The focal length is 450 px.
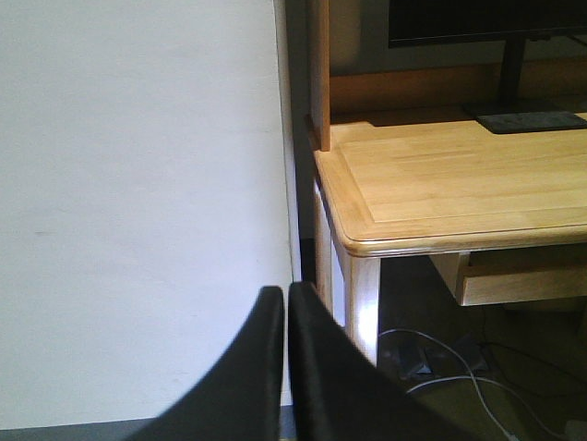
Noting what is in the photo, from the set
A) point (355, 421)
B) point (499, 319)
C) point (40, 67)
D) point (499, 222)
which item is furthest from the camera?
point (499, 319)

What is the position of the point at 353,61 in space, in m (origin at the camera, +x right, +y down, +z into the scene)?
(0.126, -0.337, 0.966)

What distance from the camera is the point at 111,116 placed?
73.5 centimetres

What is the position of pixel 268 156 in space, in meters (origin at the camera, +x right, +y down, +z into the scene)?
(-0.044, -0.110, 0.785)

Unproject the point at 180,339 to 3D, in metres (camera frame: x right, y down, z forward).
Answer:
(-0.237, 0.249, 0.971)

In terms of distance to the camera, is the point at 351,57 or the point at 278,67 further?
the point at 351,57

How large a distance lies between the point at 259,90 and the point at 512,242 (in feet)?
1.405

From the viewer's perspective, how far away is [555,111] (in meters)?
0.882

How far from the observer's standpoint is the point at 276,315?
9.9cm

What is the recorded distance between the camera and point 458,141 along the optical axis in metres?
0.790

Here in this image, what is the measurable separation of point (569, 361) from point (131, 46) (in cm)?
136.3

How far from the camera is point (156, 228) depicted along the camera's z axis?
0.842 metres

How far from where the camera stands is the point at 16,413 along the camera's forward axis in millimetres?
1049

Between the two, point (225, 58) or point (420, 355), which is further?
point (420, 355)

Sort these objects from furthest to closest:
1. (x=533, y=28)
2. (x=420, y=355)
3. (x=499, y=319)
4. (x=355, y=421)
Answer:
(x=499, y=319), (x=420, y=355), (x=533, y=28), (x=355, y=421)

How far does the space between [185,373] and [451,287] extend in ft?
2.131

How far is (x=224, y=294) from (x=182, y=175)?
0.875ft

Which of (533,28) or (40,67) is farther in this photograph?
(533,28)

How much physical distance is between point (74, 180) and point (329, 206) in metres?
0.458

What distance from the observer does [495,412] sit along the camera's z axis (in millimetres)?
1197

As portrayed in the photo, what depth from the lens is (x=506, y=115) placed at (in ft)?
2.874

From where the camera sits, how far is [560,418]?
1174 millimetres

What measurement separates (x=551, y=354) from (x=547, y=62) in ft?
2.711
